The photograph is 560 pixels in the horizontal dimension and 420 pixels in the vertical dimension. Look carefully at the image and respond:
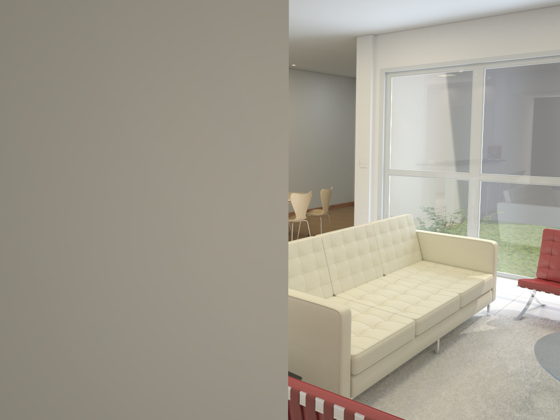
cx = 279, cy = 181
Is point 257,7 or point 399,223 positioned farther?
point 399,223

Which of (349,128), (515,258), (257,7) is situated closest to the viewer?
(257,7)

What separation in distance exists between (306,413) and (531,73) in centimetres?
524

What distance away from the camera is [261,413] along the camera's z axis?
0.25m

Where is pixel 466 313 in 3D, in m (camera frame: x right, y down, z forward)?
(1.59, 1.13, 4.14)

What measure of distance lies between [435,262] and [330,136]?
6.76m

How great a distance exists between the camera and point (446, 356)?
382 cm

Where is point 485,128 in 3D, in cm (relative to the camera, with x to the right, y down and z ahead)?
(257, -66, 605)

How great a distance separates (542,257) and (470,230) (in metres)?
1.41

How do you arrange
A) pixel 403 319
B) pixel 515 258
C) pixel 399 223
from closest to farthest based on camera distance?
1. pixel 403 319
2. pixel 399 223
3. pixel 515 258

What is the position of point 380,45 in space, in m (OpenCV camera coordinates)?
(1.44, -1.93, 6.89)

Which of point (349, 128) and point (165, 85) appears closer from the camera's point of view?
point (165, 85)

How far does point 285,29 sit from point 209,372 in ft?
0.55

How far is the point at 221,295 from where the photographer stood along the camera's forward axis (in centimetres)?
22

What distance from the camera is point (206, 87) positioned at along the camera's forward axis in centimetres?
21

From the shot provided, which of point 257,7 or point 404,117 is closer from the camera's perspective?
point 257,7

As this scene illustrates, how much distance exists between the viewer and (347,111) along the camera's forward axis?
39.1ft

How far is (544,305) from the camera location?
16.4ft

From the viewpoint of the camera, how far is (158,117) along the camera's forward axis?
0.63ft

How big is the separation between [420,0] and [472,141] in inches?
77.2

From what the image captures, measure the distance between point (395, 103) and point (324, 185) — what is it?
475cm

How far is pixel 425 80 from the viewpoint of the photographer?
654 centimetres

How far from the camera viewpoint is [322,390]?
1.77m
